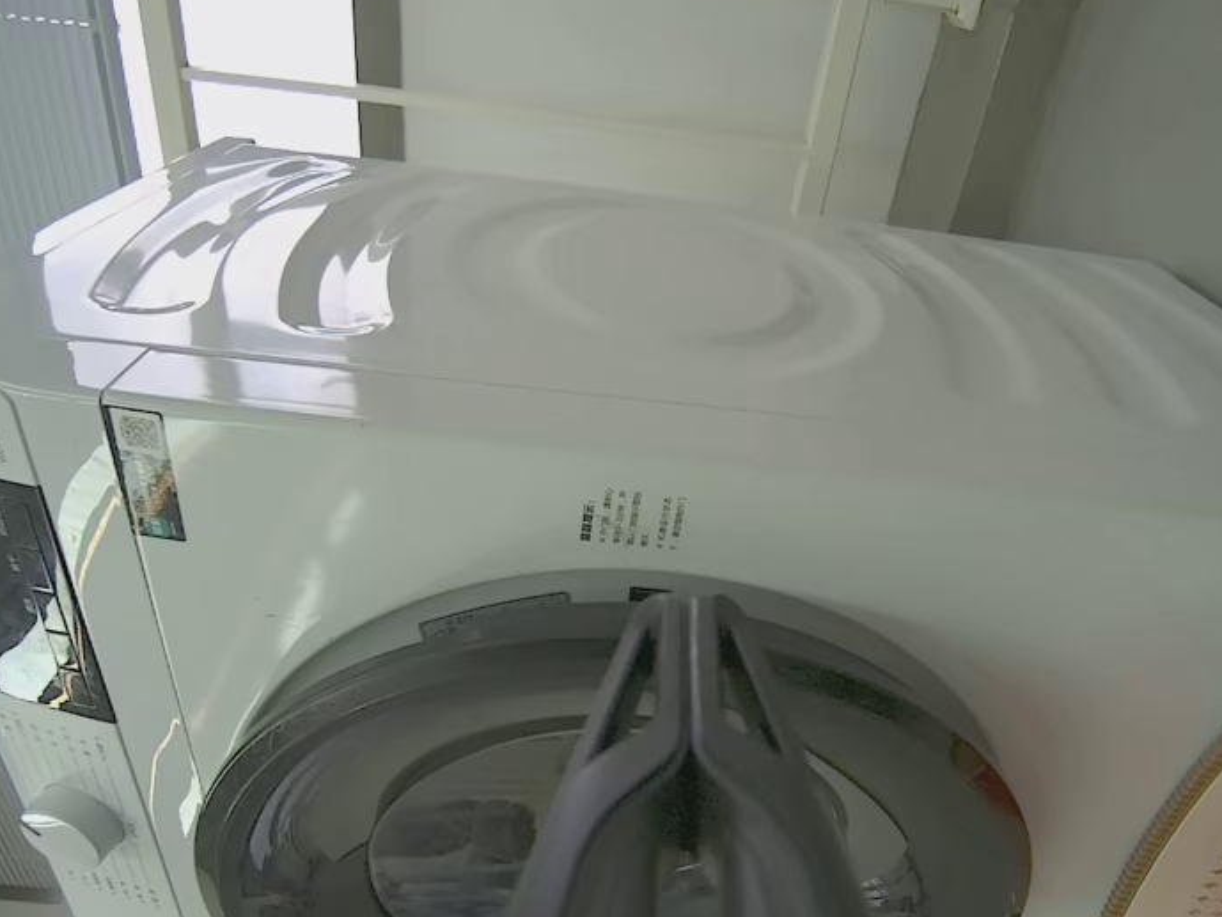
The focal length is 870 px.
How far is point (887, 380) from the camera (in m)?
0.469
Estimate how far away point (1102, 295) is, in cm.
64.4
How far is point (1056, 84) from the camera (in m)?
0.975
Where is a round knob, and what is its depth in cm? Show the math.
Pixel: (73, 829)
Opposite edges: (39, 794), (101, 857)
Apparent span = √((101 − 39)² + (857 − 794)²) = 88 px
Real span ≈ 5.6 cm
Depth = focal length × real span / apparent span = 870 × 5.6 / 88 = 55.4 cm
